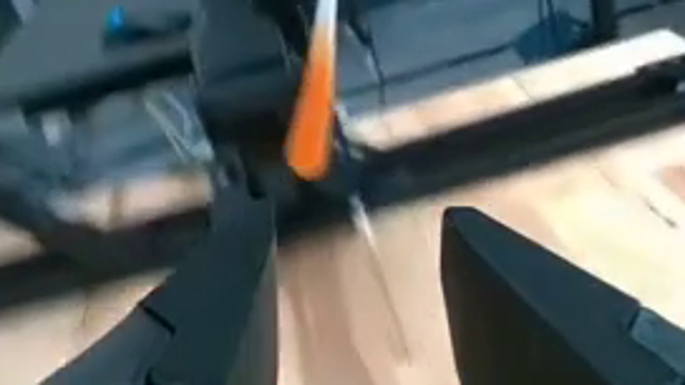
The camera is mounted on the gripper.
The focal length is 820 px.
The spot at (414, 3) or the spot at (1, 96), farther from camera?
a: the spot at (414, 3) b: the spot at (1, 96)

a

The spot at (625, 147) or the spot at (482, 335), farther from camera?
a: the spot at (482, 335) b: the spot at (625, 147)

b

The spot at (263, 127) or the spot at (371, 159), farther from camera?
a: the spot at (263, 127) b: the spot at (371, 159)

b

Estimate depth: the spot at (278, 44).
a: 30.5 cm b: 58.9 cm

b

